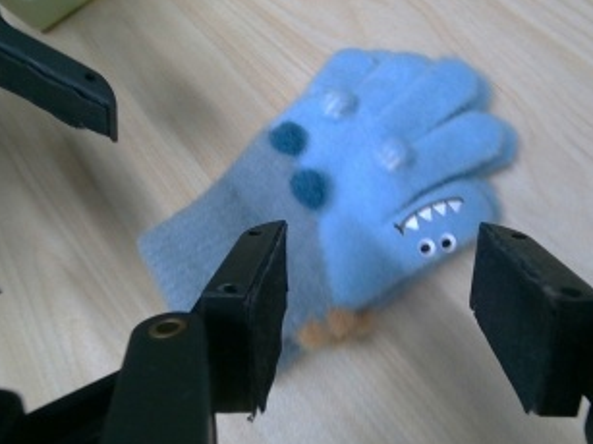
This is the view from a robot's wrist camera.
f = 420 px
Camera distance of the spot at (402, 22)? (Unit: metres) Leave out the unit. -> 0.180
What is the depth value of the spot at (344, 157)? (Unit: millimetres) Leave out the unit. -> 145
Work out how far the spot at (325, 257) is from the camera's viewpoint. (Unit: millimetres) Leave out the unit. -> 142
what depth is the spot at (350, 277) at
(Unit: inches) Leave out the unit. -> 5.5
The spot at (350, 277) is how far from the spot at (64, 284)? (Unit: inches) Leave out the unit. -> 4.9
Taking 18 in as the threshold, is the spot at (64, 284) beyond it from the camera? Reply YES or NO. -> NO
